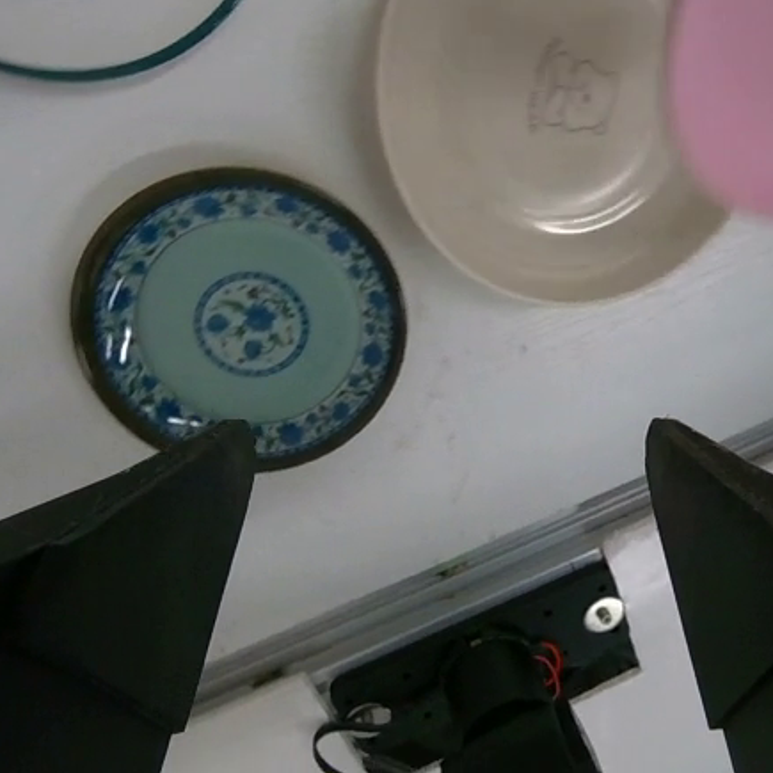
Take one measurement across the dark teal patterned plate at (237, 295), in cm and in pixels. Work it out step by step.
Actual size ≈ 14.8 cm
Opposite edges: (77, 278), (401, 351)
Size in pixels = √((401 - 77)² + (351 - 278)²) = 332 px
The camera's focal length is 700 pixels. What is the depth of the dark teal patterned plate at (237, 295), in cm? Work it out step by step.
Depth = focal length · actual size / size in pixels = 700 · 14.8 / 332 = 31.2 cm
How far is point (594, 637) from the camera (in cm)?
48.4
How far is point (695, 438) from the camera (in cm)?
12.6
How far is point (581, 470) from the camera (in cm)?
42.8
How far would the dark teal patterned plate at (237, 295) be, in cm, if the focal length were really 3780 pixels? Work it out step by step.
Depth = focal length · actual size / size in pixels = 3780 · 14.8 / 332 = 168.5 cm
